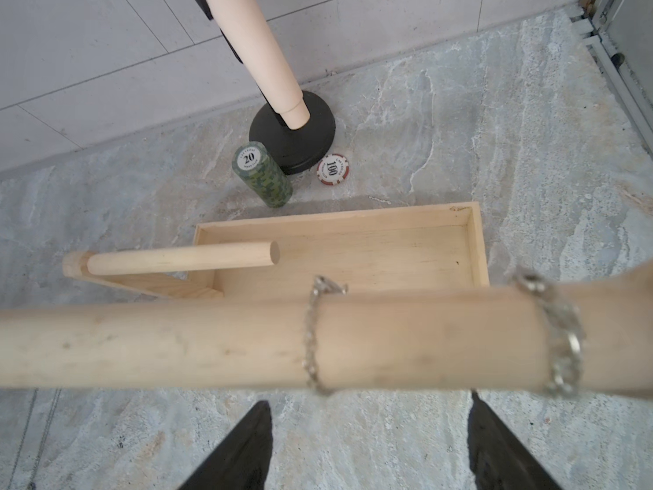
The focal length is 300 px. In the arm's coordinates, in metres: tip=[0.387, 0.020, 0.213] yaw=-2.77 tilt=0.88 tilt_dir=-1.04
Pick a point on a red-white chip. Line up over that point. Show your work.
Red-white chip: pixel (334, 168)
Going straight down, the gripper lands at: (408, 391)
Error right in the picture: about -0.080 m
Error up in the picture: about 0.231 m
Picture right, in the arm's axes = (cos(yaw), sin(yaw)) = (cos(-2.77), sin(-2.77)) = (-0.932, -0.363)
Picture up, in the arm's axes = (-sin(yaw), cos(yaw)) = (0.363, -0.932)
Move = error right * picture right + error up * picture up = -0.080 * (-0.932, -0.363) + 0.231 * (0.363, -0.932) = (0.158, -0.186) m
Target = tip + move = (0.387, 0.020) + (0.158, -0.186) = (0.545, -0.166) m
Distance to move = sqrt(0.158^2 + (-0.186)^2) = 0.244 m
Lined up already (within 0.02 m)? 0.244 >= 0.02, so no
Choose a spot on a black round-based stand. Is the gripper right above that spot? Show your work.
Black round-based stand: pixel (296, 148)
Going straight down, the gripper lands at: (408, 391)
Error right in the picture: about -0.126 m
Error up in the picture: about 0.255 m
Picture right, in the arm's axes = (cos(yaw), sin(yaw)) = (cos(-2.77), sin(-2.77)) = (-0.932, -0.363)
Picture up, in the arm's axes = (-sin(yaw), cos(yaw)) = (0.363, -0.932)
Move = error right * picture right + error up * picture up = -0.126 * (-0.932, -0.363) + 0.255 * (0.363, -0.932) = (0.210, -0.192) m
Target = tip + move = (0.387, 0.020) + (0.210, -0.192) = (0.597, -0.172) m
Distance to move = sqrt(0.210^2 + (-0.192)^2) = 0.285 m
Lined up (within 0.02 m)? 0.285 >= 0.02, so no
